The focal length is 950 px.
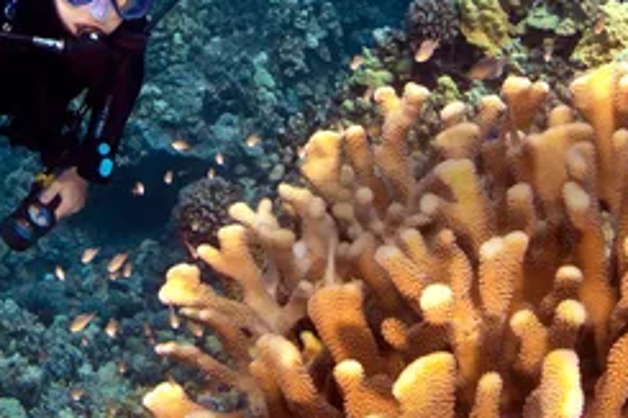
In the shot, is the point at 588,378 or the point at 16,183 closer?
the point at 588,378

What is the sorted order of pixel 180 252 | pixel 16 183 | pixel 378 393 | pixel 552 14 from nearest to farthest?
pixel 378 393 < pixel 552 14 < pixel 180 252 < pixel 16 183

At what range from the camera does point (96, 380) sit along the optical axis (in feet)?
25.7

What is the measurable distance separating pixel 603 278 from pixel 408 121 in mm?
925

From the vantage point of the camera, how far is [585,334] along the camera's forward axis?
85.4 inches

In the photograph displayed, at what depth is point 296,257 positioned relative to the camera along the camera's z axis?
2563 millimetres

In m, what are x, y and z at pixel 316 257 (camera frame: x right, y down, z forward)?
(0.00, 0.13, 2.55)

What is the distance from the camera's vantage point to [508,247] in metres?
1.99

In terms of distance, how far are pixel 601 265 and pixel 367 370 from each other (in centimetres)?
56

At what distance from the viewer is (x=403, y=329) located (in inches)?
86.6

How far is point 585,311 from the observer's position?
211 cm

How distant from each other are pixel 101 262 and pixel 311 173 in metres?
7.90

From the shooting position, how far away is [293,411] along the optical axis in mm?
2276

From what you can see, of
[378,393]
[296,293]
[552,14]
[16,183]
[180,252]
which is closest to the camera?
[378,393]

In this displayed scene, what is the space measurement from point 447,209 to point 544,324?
1.16 ft

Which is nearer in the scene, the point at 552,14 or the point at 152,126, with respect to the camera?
the point at 552,14

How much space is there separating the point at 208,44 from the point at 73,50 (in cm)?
745

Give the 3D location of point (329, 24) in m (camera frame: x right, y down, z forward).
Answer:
(0.19, -2.38, 12.12)

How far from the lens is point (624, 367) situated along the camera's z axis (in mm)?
1876

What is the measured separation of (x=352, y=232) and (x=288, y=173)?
4.92 metres

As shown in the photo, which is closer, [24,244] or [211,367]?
[211,367]

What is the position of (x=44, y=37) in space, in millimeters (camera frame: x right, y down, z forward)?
(-1236, -786, 4240)

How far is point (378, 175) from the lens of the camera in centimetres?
288
